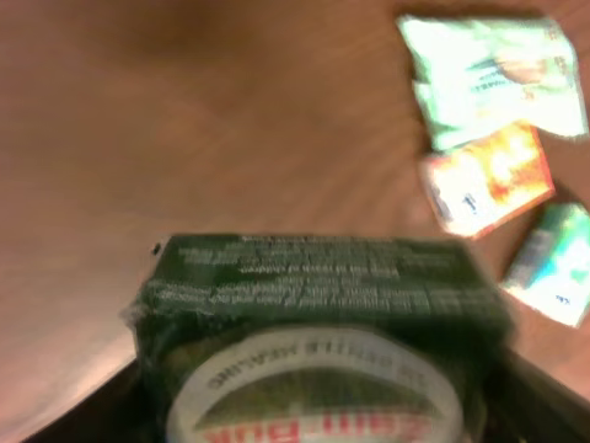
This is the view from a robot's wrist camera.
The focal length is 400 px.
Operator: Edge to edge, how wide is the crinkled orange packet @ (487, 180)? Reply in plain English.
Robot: About 5.5 cm, judging by the image.
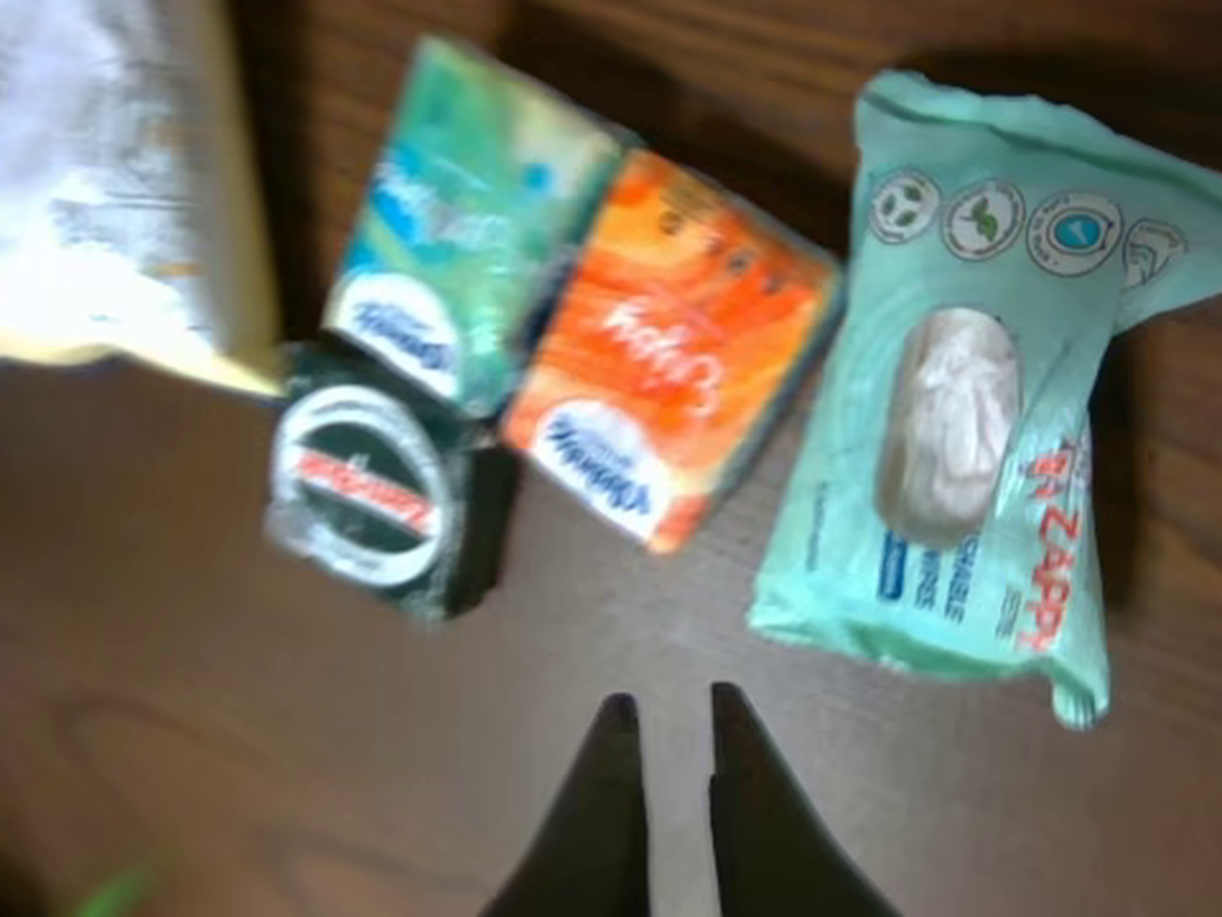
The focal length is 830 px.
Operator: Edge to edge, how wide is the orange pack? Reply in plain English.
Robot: About 5.2 cm, judging by the image.
